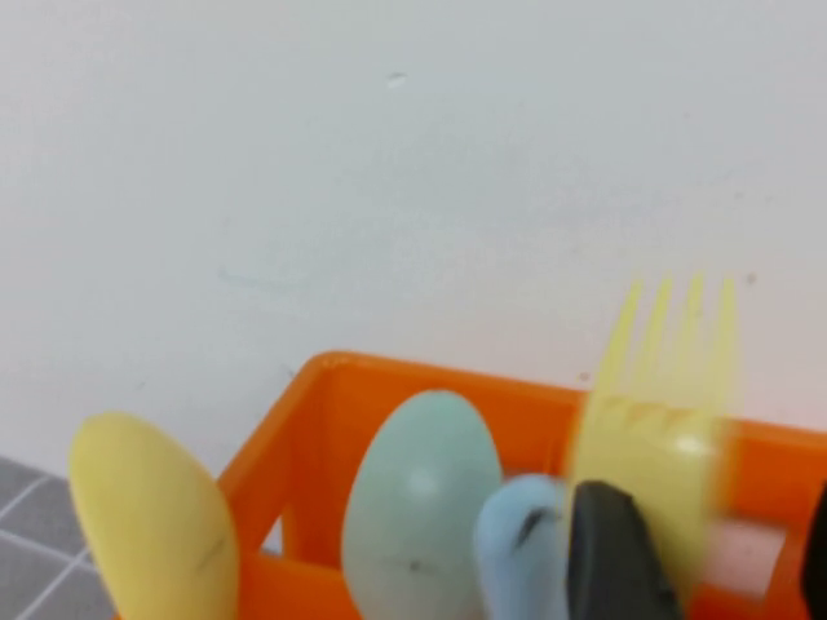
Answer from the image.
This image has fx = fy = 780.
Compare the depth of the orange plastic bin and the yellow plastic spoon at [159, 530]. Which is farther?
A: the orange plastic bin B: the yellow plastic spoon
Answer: A: the orange plastic bin
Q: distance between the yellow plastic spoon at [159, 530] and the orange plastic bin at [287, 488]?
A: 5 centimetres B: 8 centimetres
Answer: B: 8 centimetres
